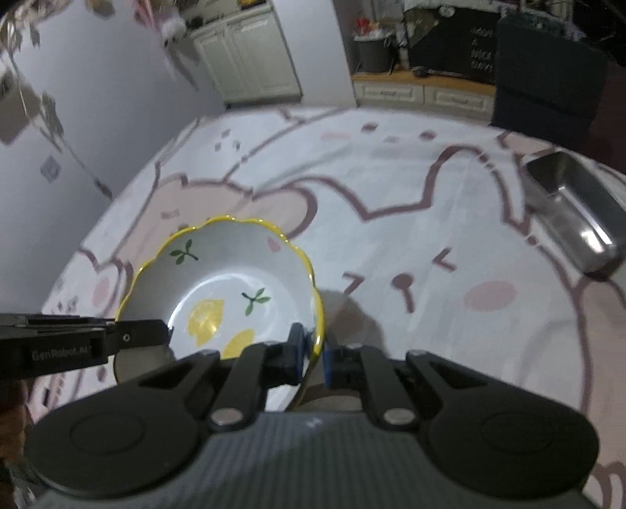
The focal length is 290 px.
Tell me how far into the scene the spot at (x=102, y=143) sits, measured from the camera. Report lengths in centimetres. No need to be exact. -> approximately 63 centimetres
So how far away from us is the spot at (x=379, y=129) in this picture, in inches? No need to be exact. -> approximately 15 inches
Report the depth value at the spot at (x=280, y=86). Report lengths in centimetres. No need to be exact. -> approximately 202 centimetres
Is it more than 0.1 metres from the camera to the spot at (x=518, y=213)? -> yes
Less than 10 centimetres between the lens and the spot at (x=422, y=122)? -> no
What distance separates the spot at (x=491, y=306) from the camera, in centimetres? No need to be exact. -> approximately 21 centimetres
